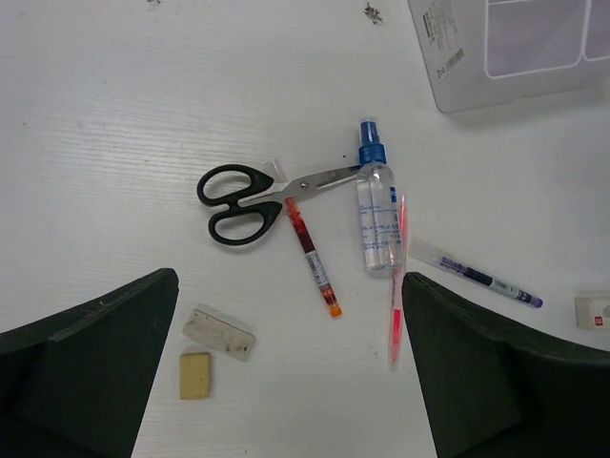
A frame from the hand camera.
### If the blue cap seen at (372, 152) and the black-handled scissors traded places, would the black-handled scissors then be on the left or right of the blue cap seen at (372, 152) in the photo?
(1) right
(2) left
1

### Scanning the photo from top to bottom, which of the blue cap seen at (372, 152) or the white eraser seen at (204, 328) would you reach last?
(1) the blue cap
(2) the white eraser
2

### If I put my fingers on the right side of the blue cap seen at (372, 152), from the camera's view, are they between the blue cap seen at (372, 152) and the white eraser?
(1) no
(2) yes
1

### If you covered the half of the photo that doesn't show the white eraser, which half would stay visible, left or right?
(1) right
(2) left
2

